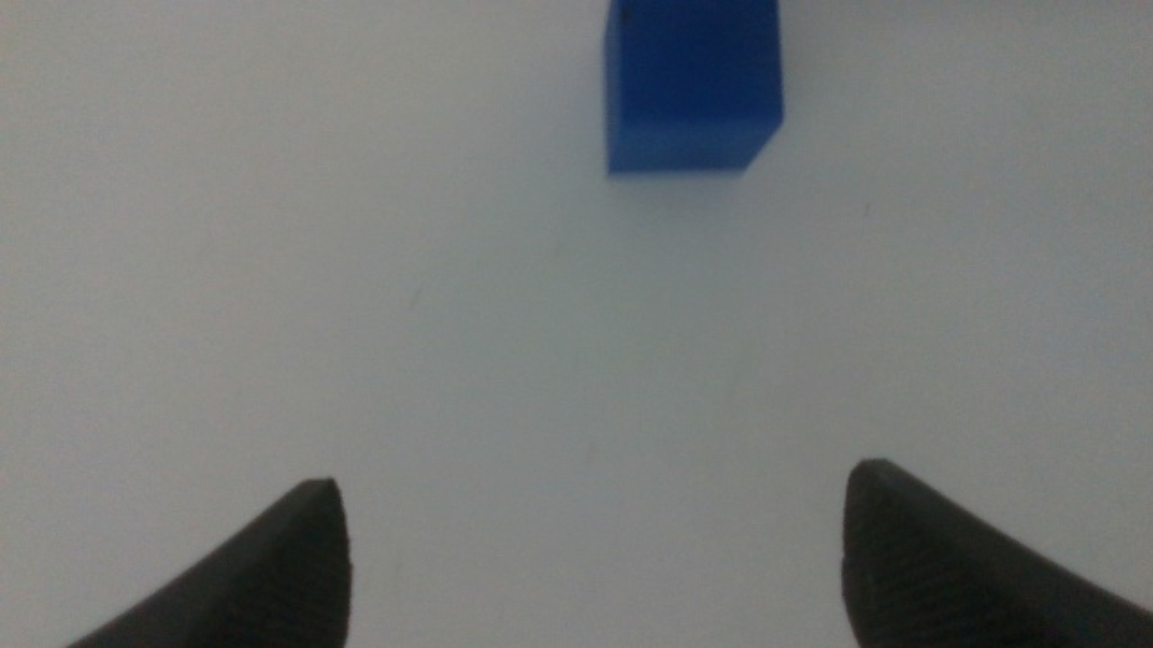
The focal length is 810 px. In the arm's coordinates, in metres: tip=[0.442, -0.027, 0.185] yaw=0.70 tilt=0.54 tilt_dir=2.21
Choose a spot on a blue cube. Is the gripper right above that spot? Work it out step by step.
Blue cube: at (694, 101)
Going straight down, the gripper lands at: (583, 484)
Offset right in the image ≈ 0.036 m
Offset up in the image ≈ 0.113 m
Image right, in the arm's axes = (cos(yaw), sin(yaw)) = (cos(0.70), sin(0.70)) = (0.765, 0.644)
Image up, in the arm's axes = (-sin(yaw), cos(yaw)) = (-0.644, 0.765)
Move = offset right × image right + offset up × image up = 0.036 × (0.765, 0.644) + 0.113 × (-0.644, 0.765) = (-0.045, 0.110) m
Target = tip + move = (0.442, -0.027) + (-0.045, 0.110) = (0.397, 0.083) m
Length of the move = √((-0.045)² + 0.110²) = 0.119 m
Lined up (within 0.02 m)? 0.119 ≥ 0.02, so no
